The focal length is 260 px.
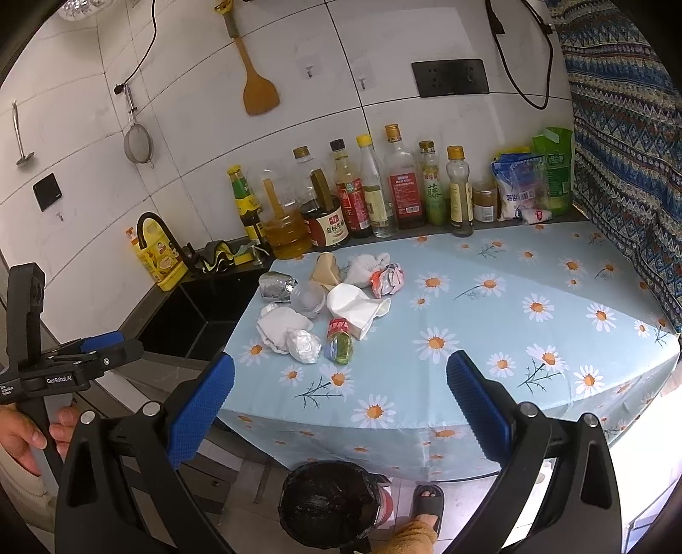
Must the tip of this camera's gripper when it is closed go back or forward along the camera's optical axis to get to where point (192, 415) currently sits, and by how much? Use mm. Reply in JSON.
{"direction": "back", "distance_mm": 57}

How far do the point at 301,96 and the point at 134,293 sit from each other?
788 mm

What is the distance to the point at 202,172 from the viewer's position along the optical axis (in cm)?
67.4

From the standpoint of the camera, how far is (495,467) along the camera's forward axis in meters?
0.404

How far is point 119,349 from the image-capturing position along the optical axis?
0.148m

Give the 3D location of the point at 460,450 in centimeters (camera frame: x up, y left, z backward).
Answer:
(-26.7, -19.4, -32.0)

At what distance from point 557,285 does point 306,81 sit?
0.678m

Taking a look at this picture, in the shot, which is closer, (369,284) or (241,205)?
(369,284)

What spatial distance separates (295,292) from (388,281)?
0.159 m

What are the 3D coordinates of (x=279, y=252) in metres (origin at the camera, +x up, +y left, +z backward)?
(0.081, 0.153, -0.676)

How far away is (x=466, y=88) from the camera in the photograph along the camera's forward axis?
41.4cm

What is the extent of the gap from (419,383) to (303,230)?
47.6 cm

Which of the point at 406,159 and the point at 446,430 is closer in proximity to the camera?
the point at 446,430

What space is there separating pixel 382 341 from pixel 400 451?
0.188 m

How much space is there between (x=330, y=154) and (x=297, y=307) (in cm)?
39.8

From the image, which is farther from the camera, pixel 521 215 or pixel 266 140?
pixel 266 140

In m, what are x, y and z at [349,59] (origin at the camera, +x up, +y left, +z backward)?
(0.501, -0.026, -0.429)

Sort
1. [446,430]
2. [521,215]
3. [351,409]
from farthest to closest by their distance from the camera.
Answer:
[521,215]
[351,409]
[446,430]

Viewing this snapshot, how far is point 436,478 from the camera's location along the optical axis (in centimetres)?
47.9

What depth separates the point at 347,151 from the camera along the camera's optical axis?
57.9 cm

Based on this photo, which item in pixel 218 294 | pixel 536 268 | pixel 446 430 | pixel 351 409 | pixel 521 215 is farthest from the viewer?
pixel 218 294

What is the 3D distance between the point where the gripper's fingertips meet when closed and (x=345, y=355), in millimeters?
240

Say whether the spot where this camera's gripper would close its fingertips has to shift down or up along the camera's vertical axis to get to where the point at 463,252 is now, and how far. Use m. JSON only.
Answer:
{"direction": "up", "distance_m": 0.099}

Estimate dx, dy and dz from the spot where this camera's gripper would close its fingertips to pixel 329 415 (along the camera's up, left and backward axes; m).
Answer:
(-0.138, 0.013, -0.185)

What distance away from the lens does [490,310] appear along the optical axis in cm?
36.2

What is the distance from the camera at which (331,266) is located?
0.477 meters

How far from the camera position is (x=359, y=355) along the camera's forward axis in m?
0.378
